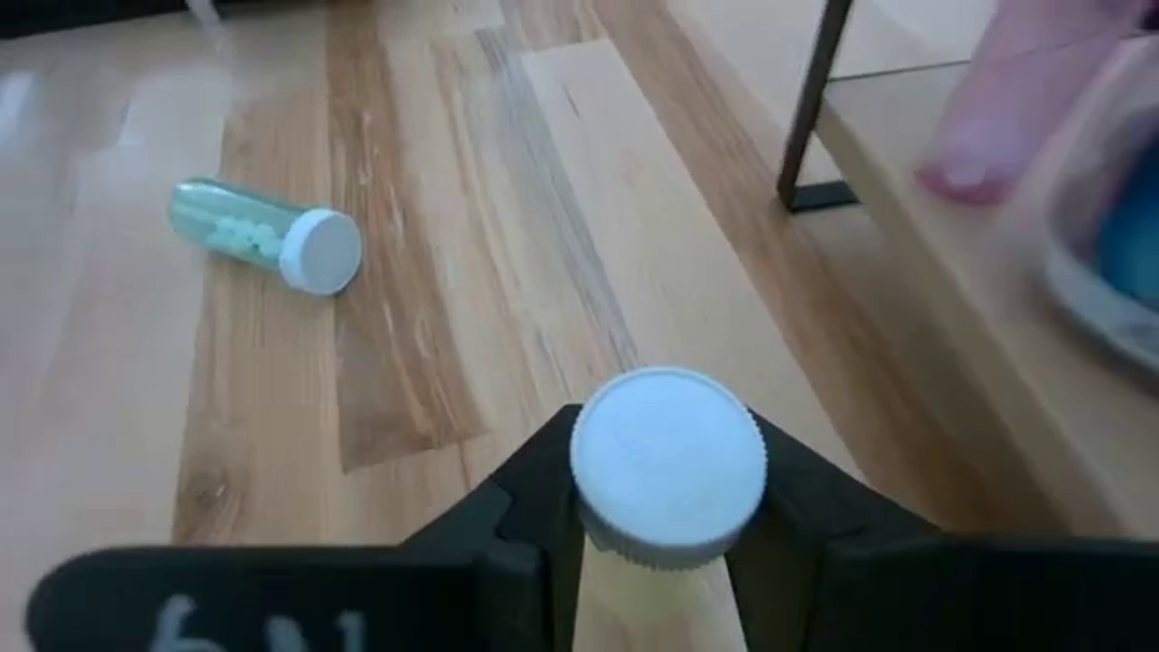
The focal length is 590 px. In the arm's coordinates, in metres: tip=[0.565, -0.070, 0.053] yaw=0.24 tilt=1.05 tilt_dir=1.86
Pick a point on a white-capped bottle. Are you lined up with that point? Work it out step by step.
White-capped bottle: pixel (667, 457)
Going straight down, the gripper lands at: (645, 527)
Error right in the picture ≈ 0.002 m
Error up in the picture ≈ -0.020 m, ignoring height (the point only appears above the landing spot because of the viewpoint)
Picture right, in the arm's axes = (cos(yaw), sin(yaw)) = (cos(0.24), sin(0.24)) = (0.971, 0.238)
Picture up, in the arm's axes = (-sin(yaw), cos(yaw)) = (-0.238, 0.971)
Move = error right × picture right + error up × picture up = 0.002 × (0.971, 0.238) + (-0.020) × (-0.238, 0.971) = (0.007, -0.019) m
Goal = tip + move = (0.565, -0.070) + (0.007, -0.019) = (0.572, -0.089) m
Length of the move = √(0.007² + (-0.019)²) = 0.02025 m
Lined up (within 0.02 m)? 0.02025 ≥ 0.02, so no
